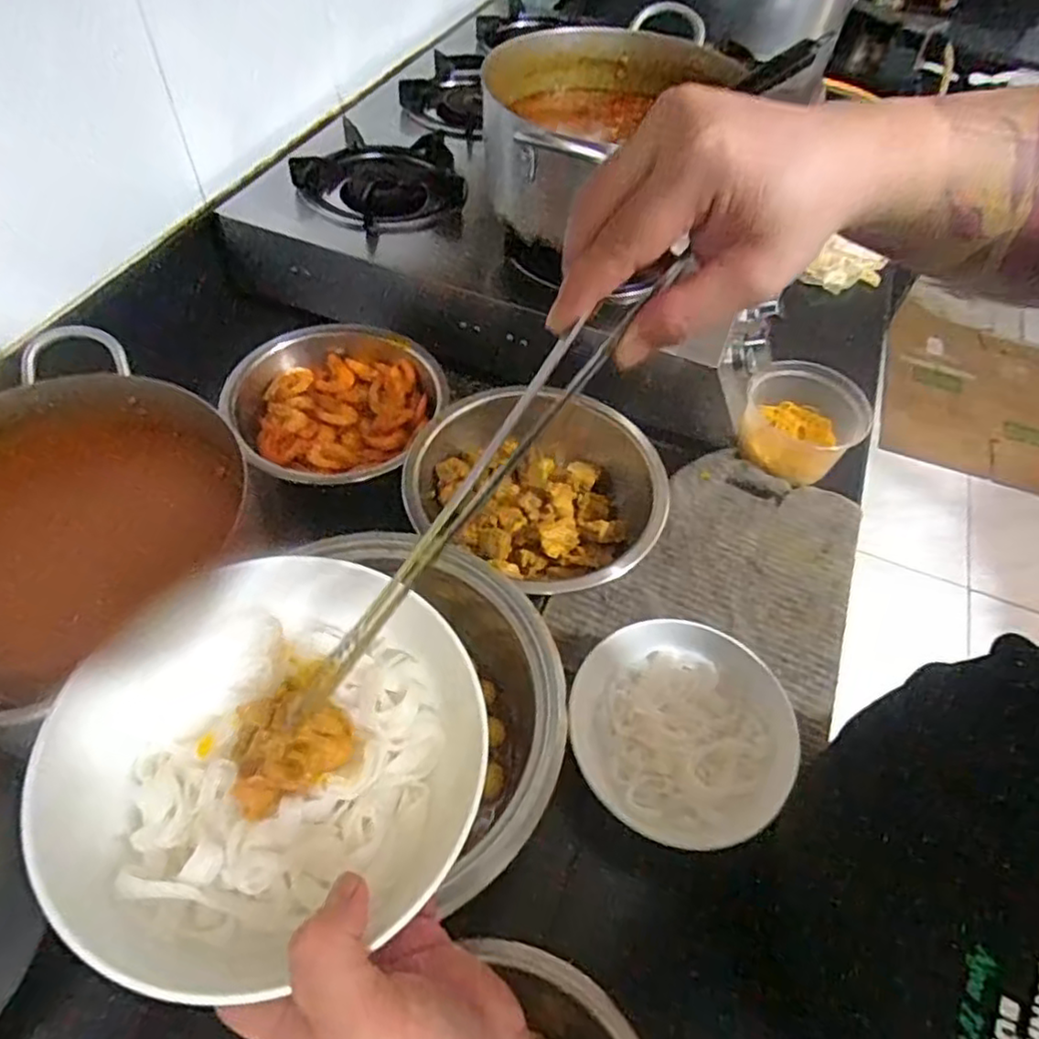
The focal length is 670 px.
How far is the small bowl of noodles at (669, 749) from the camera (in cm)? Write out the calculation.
Endpoints: (683, 620), (684, 851)
Actual size ~ 18.3 cm
Apparent size = sqrt((684 - 683)**2 + (851 - 620)**2) = 231 px
Depth = focal length * actual size / apparent size = 670 * 18.3 / 231 = 53.1 cm
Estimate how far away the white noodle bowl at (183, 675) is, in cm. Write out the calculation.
Endpoints: (23, 773), (486, 773)
Actual size ~ 20.3 cm
Apparent size = 486 - 23 = 463 px
Depth = focal length * actual size / apparent size = 670 * 20.3 / 463 = 29.4 cm
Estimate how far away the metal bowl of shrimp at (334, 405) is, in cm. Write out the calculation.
Endpoints: (218, 401), (448, 401)
Actual size ~ 23.2 cm
Apparent size = 448 - 218 = 230 px
Depth = focal length * actual size / apparent size = 670 * 23.2 / 230 = 67.6 cm
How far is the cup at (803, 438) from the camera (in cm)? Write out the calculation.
Endpoints: (738, 423), (872, 423)
Actual size ~ 14.8 cm
Apparent size = 872 - 738 = 134 px
Depth = focal length * actual size / apparent size = 670 * 14.8 / 134 = 74.0 cm
